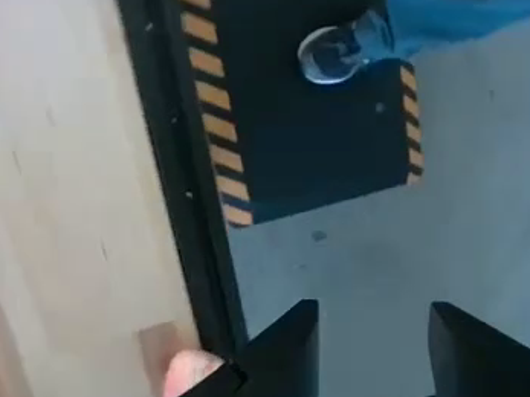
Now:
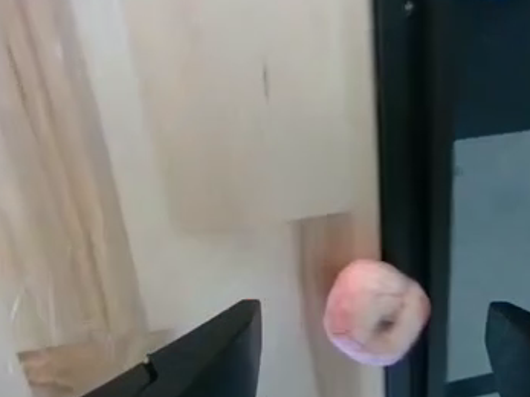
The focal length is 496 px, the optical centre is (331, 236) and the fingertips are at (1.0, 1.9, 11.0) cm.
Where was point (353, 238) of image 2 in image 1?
[177, 337]
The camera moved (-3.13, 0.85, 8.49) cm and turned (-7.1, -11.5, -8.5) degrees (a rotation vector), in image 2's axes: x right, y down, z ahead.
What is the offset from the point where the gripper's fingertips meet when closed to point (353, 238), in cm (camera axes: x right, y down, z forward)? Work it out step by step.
Match in image 1: (177, 337)
Lens distortion: small
Corrected for the turn = (177, 337) rotated by (7.1, 11.5, 8.5) degrees = (274, 256)
Disparity in x = 274 - 353 = -79 px
Pixels from centre = 274 - 331 = -57 px
Depth = (focal length * move right - pixels from centre * move ahead) / disparity = (496 * (-3.13) - (-57) * 8.49) / (-79) = (-1552.48 - (-483.93)) / (-79) = -1068.55 / (-79) = 13.5 cm
Right of the camera = (x - centre x) * depth / focal length = (353 - 331) * 13.5 / 496 = 0.6 cm
Down from the camera = (y - centre y) * depth / focal length = (238 - 236) * 13.5 / 496 = 0.1 cm
From the fingertips = (right, down, depth) - fingertips = (0.6, 0.1, 13.5) - (1.0, 1.9, 11.0) = (-0.4, -1.8, 2.5) cm
If I closed now, would that point be between the fingertips? no
